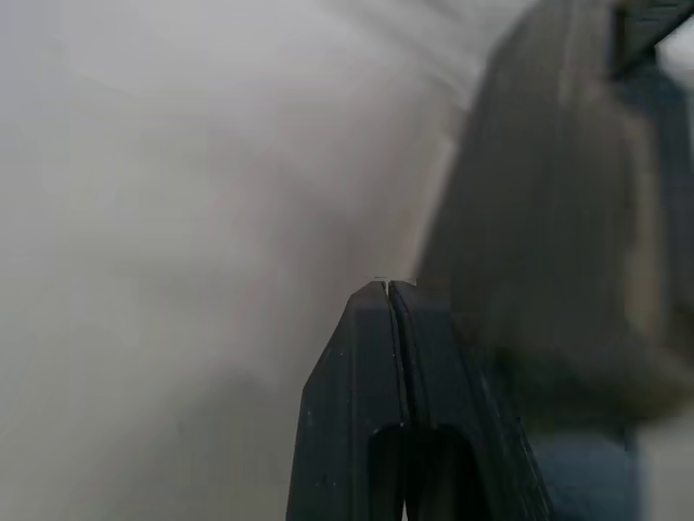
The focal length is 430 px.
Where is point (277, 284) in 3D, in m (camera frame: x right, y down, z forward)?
(-0.023, 0.008, 0.148)

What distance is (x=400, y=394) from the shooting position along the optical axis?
62mm

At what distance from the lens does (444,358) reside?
0.066 m

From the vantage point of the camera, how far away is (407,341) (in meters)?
0.069

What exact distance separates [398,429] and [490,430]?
0.012 m

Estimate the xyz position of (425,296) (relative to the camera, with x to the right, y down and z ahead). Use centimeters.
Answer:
(1.5, 0.6, 7.7)

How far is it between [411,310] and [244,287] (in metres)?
0.084

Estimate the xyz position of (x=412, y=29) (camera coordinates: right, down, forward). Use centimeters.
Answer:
(3.9, -13.4, 24.5)

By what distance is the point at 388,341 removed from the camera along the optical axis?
0.069 m

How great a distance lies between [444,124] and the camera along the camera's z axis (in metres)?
0.212

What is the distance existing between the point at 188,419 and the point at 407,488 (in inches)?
2.93

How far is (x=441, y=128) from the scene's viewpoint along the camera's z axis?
21.1 cm

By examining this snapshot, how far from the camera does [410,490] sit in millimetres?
63

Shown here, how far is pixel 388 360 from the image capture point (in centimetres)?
6.6

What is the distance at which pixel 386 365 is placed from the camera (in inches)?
2.57
